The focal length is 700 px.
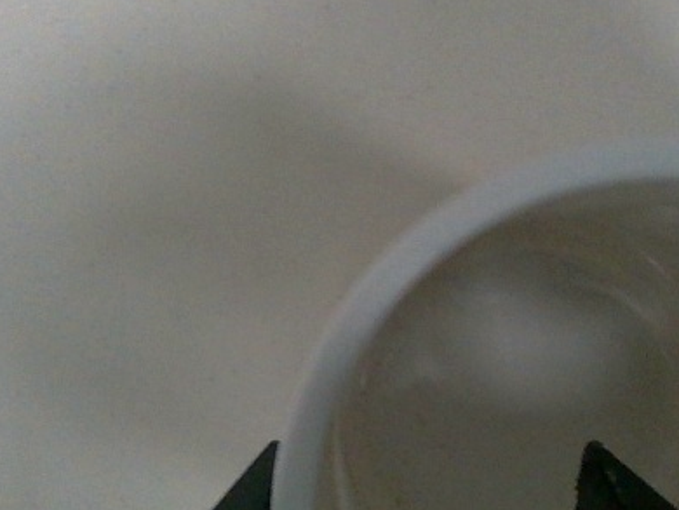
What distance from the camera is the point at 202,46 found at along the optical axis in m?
0.169

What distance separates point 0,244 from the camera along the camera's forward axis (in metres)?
0.167

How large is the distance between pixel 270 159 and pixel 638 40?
92mm

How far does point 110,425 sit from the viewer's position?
0.164 metres

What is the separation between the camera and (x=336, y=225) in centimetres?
16.5

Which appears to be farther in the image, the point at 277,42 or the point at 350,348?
the point at 277,42

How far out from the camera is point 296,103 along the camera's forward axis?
16.7cm

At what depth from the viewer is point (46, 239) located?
167 mm

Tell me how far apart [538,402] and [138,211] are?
10.3cm

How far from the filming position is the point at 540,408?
153mm

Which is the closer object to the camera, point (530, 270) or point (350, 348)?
point (350, 348)

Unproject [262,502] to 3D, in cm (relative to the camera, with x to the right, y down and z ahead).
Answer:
(-0.9, 2.9, 8.1)

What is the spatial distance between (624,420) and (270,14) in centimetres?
12.5

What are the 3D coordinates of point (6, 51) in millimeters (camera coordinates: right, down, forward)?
(-79, -48, 170)

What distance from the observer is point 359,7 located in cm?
16.9

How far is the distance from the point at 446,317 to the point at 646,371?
0.047m

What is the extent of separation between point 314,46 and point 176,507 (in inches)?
4.49

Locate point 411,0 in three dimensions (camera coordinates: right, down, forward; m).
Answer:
(0.017, -0.060, 0.169)

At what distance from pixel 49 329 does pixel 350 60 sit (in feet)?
0.315

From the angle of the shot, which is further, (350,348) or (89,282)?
(89,282)

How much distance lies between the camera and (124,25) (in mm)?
170
